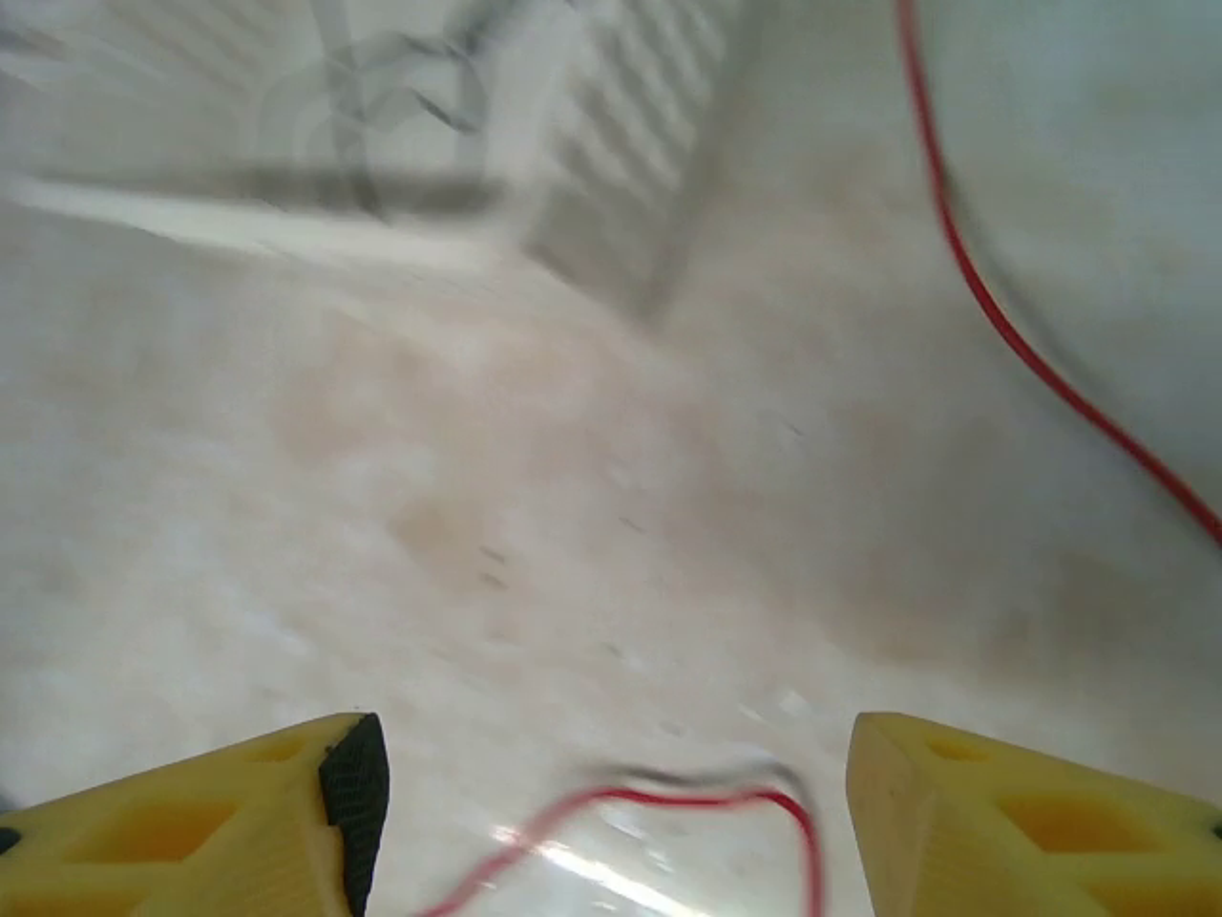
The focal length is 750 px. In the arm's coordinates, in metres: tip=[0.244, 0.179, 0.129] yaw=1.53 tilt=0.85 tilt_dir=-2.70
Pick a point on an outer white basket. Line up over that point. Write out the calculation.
Outer white basket: pixel (608, 90)
Where the gripper would land: (825, 714)
Offset right in the picture ≈ -0.023 m
Offset up in the picture ≈ 0.142 m
Picture right, in the arm's axes = (cos(yaw), sin(yaw)) = (cos(1.53), sin(1.53)) = (0.041, 0.999)
Picture up, in the arm's axes = (-sin(yaw), cos(yaw)) = (-0.999, 0.041)
Move = offset right × picture right + offset up × picture up = -0.023 × (0.041, 0.999) + 0.142 × (-0.999, 0.041) = (-0.143, -0.017) m
Target = tip + move = (0.244, 0.179) + (-0.143, -0.017) = (0.101, 0.162) m
Length of the move = √((-0.143)² + (-0.017)²) = 0.144 m
Already lined up (within 0.02 m)? 0.144 ≥ 0.02, so no
